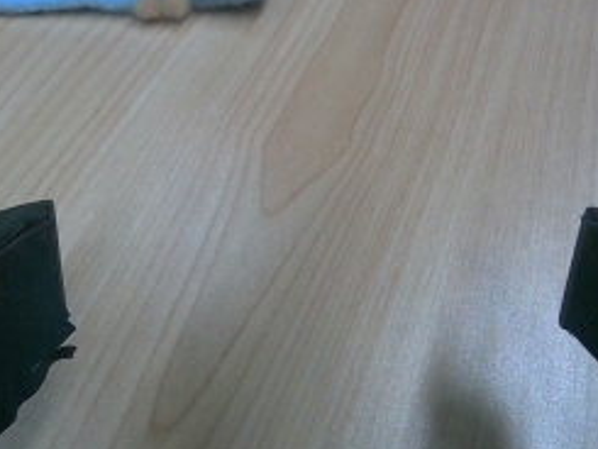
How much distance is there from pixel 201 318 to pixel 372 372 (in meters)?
0.040

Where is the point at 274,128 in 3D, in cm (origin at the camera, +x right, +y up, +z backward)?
(-0.7, 2.8, -15.6)

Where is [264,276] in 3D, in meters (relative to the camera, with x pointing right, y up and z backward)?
(-0.009, -0.013, -0.129)

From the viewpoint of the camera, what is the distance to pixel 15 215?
3.07 inches

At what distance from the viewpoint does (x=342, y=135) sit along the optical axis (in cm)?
15.5

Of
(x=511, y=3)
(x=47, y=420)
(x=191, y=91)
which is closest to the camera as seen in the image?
(x=47, y=420)

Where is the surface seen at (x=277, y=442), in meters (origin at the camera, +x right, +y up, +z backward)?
(-0.005, -0.045, -0.109)

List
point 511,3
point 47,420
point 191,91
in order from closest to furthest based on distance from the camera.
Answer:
point 47,420 → point 191,91 → point 511,3

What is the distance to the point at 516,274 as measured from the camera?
132mm

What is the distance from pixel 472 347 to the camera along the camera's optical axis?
0.121m

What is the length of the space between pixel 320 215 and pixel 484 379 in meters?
0.054

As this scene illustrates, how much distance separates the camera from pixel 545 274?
13.2cm

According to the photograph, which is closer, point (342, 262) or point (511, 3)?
point (342, 262)

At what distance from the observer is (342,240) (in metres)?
0.135

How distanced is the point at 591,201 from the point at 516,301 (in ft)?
0.128

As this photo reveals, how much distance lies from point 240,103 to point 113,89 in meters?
0.041

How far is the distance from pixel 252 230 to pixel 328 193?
0.076 feet

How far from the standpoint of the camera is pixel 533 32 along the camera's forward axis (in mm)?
181

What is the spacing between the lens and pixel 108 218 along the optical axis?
0.451ft

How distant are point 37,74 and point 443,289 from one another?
0.141 meters

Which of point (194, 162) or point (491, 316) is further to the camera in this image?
point (194, 162)

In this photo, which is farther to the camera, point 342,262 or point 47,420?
point 342,262

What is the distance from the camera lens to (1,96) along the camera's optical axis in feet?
0.529
